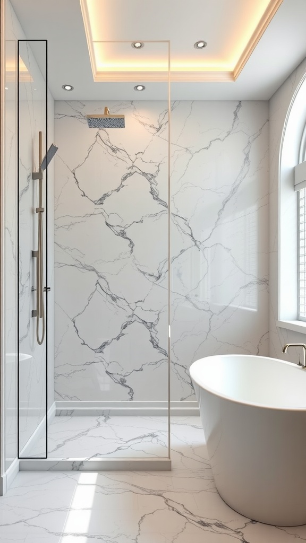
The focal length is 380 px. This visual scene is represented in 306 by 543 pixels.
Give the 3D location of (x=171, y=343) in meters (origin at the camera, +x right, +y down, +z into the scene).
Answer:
(0.16, 0.64, 3.37)

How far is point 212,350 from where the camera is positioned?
350 cm

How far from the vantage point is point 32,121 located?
2473 mm

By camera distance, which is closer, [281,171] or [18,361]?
[18,361]

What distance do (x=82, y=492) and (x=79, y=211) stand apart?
1716 millimetres

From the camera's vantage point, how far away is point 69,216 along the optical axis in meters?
2.56

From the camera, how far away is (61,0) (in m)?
2.22

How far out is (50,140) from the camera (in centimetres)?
255

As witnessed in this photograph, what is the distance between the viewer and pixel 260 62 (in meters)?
2.91

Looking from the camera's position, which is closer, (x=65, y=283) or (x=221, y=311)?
(x=65, y=283)

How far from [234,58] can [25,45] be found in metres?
1.67

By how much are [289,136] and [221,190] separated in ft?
2.37

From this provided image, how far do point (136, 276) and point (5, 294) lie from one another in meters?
0.85

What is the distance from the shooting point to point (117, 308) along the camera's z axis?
2.56 meters

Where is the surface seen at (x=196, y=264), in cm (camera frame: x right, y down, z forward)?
(40, -6, 352)

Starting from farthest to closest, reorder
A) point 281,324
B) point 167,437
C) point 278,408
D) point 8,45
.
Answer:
point 281,324
point 167,437
point 8,45
point 278,408

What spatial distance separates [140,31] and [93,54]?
40 cm

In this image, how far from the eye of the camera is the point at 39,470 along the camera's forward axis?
96.4 inches

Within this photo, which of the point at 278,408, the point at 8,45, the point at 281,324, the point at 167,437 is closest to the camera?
the point at 278,408

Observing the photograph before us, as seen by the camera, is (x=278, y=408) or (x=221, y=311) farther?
(x=221, y=311)

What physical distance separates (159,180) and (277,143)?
1.38m

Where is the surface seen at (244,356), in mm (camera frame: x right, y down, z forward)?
(679, 628, 2836)

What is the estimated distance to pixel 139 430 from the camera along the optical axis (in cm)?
271
